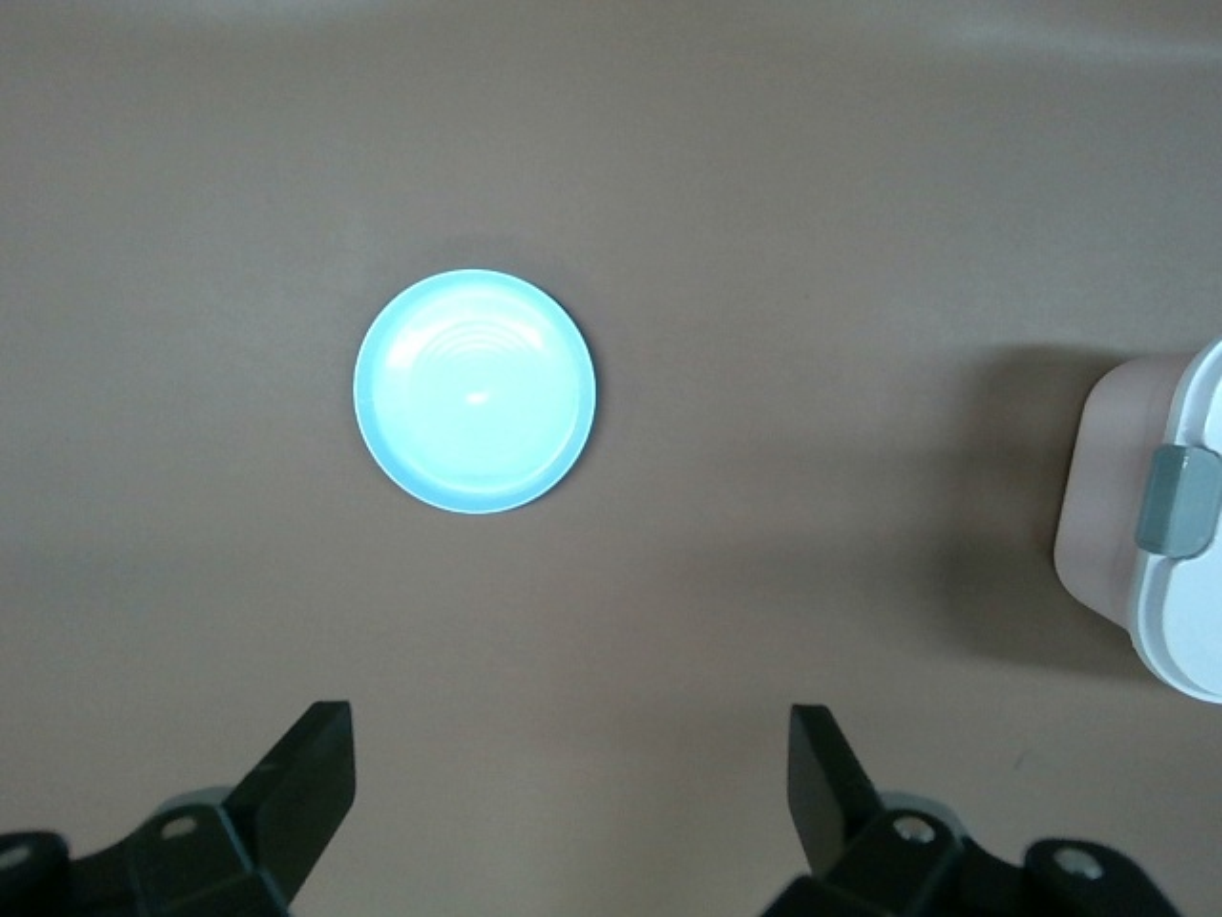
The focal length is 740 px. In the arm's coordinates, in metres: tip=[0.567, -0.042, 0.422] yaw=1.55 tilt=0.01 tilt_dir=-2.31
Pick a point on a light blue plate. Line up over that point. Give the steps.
Light blue plate: pixel (472, 386)
Spot straight below the gripper: (611, 502)
Error right in the image ≈ -0.105 m
Error up in the image ≈ 0.094 m
Image right, in the arm's axes = (cos(yaw), sin(yaw)) = (cos(1.55), sin(1.55)) = (0.021, 1.000)
Image up, in the arm's axes = (-sin(yaw), cos(yaw)) = (-1.000, 0.021)
Move = error right × image right + error up × image up = -0.105 × (0.021, 1.000) + 0.094 × (-1.000, 0.021) = (-0.096, -0.103) m
Target = tip + move = (0.567, -0.042) + (-0.096, -0.103) = (0.471, -0.145) m
Length of the move = √((-0.096)² + (-0.103)²) = 0.141 m
Lined up before the move (within 0.02 m)? 0.141 ≥ 0.02, so no
